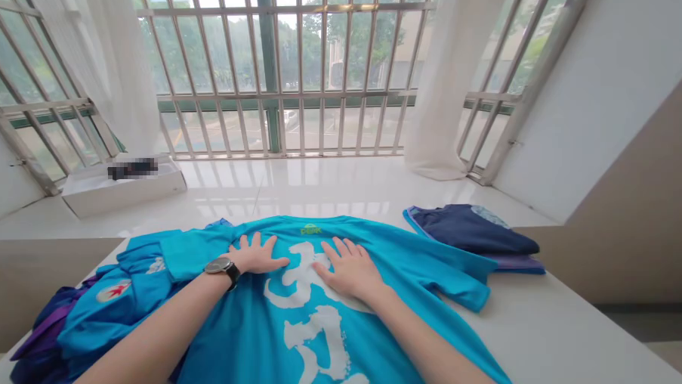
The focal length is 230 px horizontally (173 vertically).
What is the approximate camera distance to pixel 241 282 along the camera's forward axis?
0.436 meters

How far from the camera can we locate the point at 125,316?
317 mm

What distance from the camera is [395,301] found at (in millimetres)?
416

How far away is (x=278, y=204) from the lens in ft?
4.980

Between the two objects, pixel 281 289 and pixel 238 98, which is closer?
pixel 281 289

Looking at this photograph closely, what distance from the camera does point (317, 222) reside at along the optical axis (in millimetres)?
624

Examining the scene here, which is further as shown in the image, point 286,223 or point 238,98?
point 238,98

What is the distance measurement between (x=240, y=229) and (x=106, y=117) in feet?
3.553

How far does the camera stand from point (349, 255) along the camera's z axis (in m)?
0.531

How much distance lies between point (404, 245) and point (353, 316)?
0.726ft

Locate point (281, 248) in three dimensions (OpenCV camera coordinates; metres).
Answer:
(-0.138, 0.165, 0.542)

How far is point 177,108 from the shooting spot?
928mm

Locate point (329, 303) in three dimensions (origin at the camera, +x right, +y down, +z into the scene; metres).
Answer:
(-0.025, 0.243, 0.437)

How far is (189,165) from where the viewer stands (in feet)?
3.964

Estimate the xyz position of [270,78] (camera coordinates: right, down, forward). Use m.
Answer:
(-0.325, -0.697, 0.960)

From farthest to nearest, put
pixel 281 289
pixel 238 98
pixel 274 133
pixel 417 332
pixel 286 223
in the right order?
1. pixel 274 133
2. pixel 238 98
3. pixel 286 223
4. pixel 281 289
5. pixel 417 332

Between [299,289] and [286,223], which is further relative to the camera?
[286,223]

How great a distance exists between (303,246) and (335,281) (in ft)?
0.445

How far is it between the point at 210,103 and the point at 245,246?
0.933 m

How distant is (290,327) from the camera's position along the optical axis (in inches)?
15.65

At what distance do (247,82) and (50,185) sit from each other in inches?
39.99

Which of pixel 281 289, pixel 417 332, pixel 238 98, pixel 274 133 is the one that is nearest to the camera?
pixel 417 332

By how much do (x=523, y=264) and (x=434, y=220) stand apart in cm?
17.0
